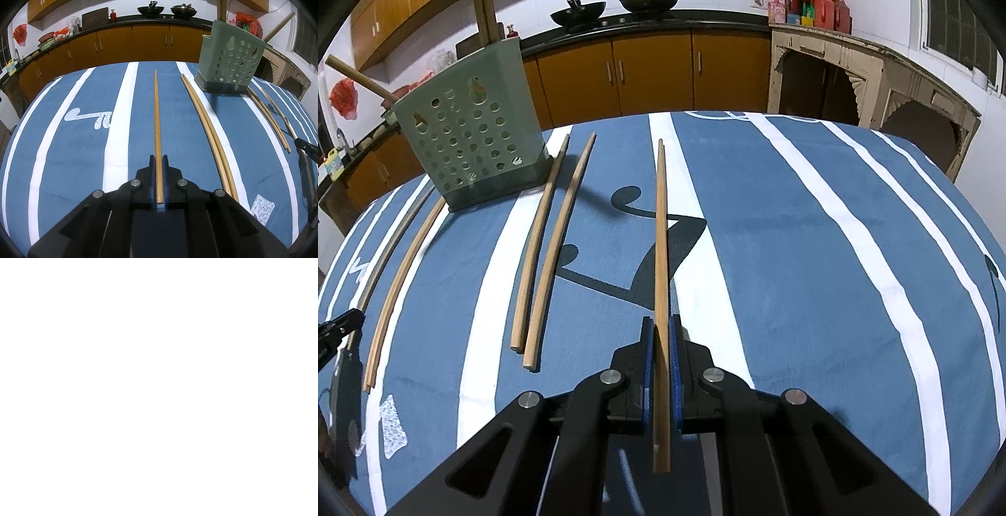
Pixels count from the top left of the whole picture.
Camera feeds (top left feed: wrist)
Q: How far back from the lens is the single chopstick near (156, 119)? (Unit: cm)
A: 16.5
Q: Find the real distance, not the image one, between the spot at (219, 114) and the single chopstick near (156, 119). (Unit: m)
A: 0.104
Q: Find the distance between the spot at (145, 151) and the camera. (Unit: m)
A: 0.137
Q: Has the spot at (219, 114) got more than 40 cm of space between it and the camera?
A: No.
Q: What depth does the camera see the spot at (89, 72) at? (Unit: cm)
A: 27.6
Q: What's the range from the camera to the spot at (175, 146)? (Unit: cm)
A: 14.3
